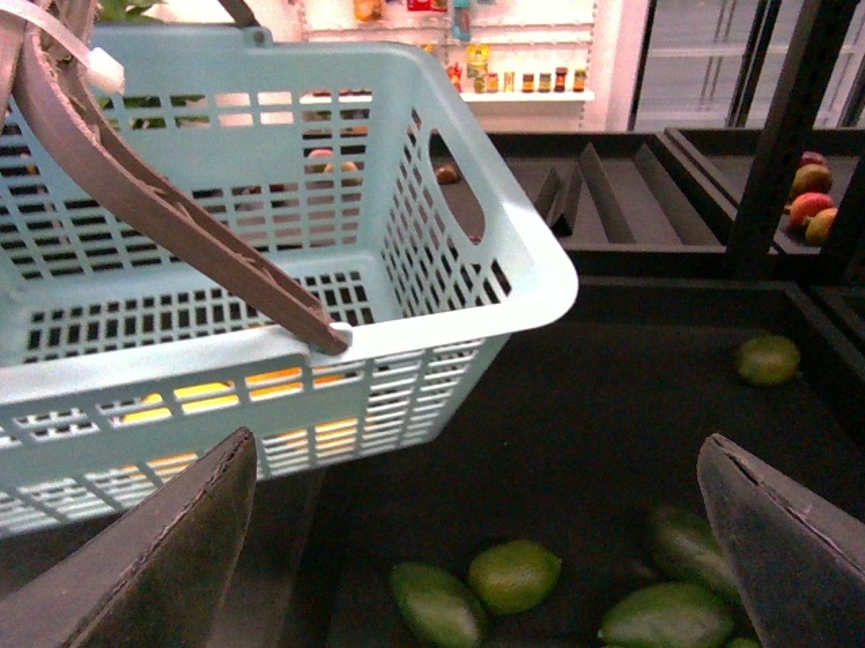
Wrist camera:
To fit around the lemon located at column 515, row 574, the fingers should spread 7 centimeters.
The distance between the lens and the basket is 19 centimeters.
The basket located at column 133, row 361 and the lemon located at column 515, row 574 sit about 37 centimeters from each other.
